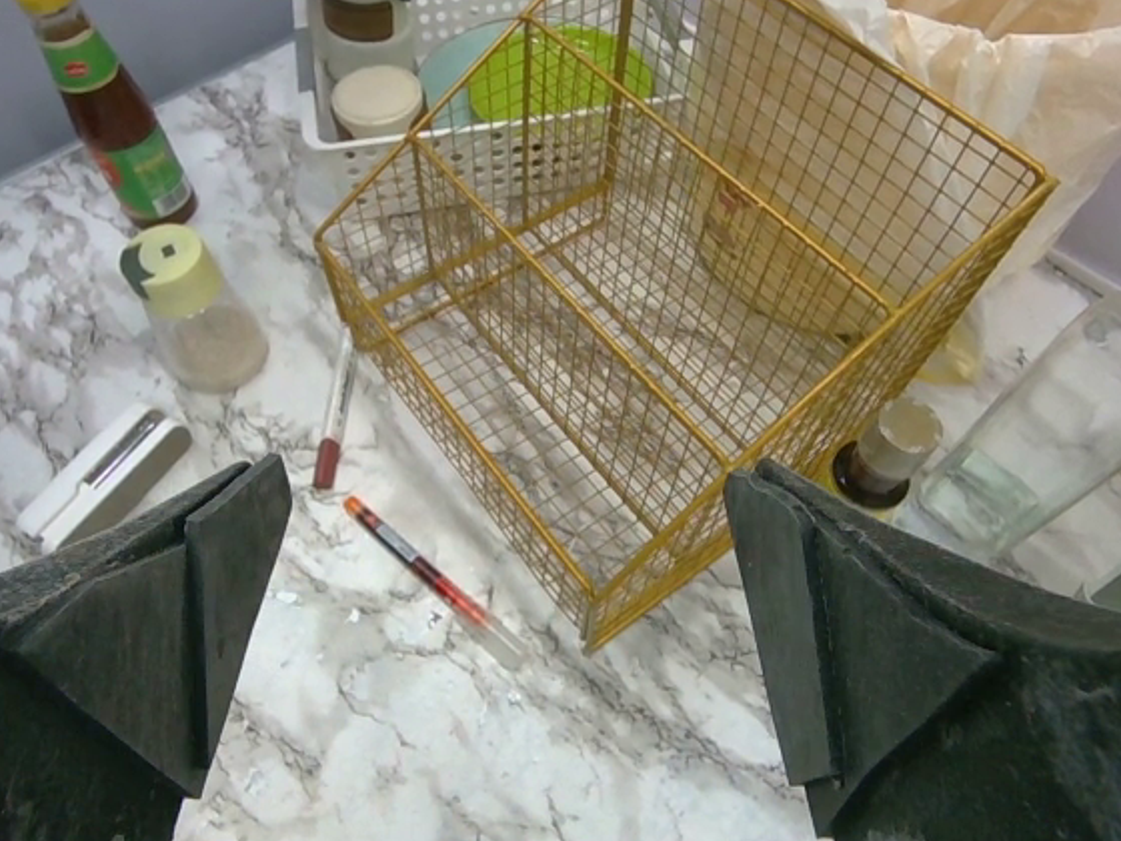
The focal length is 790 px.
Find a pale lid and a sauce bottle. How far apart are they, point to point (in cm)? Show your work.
Pale lid: at (379, 95), depth ≈ 55.4 cm
Sauce bottle: at (113, 115), depth ≈ 52.0 cm
Gap across the image ≈ 17.4 cm
Depth gap = 55.4 − 52.0 = 3.4 cm
Distance = √(gap across the image² + depth gap²) = √(17.4² + 3.4²) = 17.7 cm
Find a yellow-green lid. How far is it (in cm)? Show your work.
Pixel: (169, 269)
Edge pixels: (144, 230), (198, 311)
Size in the image = √((198 − 144)² + (311 − 230)²) = 97 px
Actual size ≈ 5.7 cm
Distance from the camera = focal length × actual size ÷ size in the image = 790 × 5.7 ÷ 97 = 46.4 cm
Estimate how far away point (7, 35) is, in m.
0.620
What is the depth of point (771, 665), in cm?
12.6
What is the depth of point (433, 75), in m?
0.669
